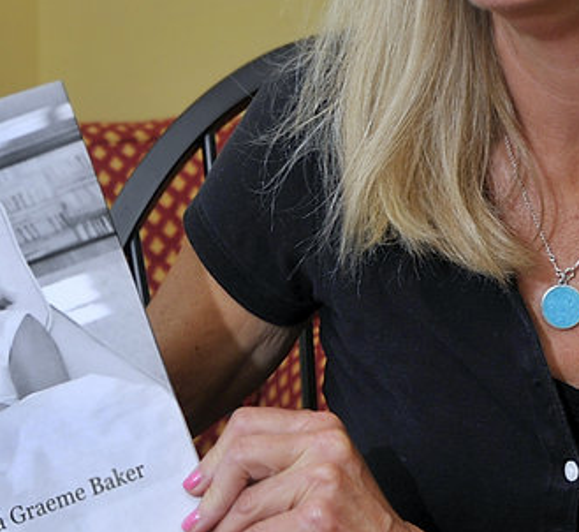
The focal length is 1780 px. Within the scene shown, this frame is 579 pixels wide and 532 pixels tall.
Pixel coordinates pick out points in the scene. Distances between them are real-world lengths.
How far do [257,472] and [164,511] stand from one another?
0.07 metres

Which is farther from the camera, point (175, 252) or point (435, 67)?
point (175, 252)

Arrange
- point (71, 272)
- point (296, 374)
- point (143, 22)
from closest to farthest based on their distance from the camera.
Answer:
point (71, 272) → point (296, 374) → point (143, 22)

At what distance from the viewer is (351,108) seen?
1.47 m

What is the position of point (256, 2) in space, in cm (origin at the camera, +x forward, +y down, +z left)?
(314, -47, 6)

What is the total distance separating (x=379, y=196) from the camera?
1.41 metres

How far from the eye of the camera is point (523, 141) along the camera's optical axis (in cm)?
146

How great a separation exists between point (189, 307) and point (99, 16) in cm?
200

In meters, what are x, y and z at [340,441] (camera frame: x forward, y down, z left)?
(1.11, 0.11, -0.03)

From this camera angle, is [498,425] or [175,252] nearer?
[498,425]

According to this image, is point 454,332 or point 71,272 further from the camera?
point 454,332

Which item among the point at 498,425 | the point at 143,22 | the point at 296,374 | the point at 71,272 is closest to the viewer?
the point at 71,272

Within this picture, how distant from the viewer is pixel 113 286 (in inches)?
42.4

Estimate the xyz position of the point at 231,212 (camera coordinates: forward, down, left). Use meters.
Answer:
(1.51, -0.05, 0.05)

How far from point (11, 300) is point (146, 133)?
191 cm

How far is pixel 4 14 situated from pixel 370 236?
2214 millimetres

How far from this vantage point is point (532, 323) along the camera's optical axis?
1.37 metres

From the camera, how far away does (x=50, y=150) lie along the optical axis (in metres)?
1.06

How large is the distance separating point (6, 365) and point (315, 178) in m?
0.52

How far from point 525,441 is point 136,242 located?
1.44 ft

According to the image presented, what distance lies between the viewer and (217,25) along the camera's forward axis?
3206mm

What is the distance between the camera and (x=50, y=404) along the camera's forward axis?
41.0 inches

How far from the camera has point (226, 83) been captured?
1663 millimetres
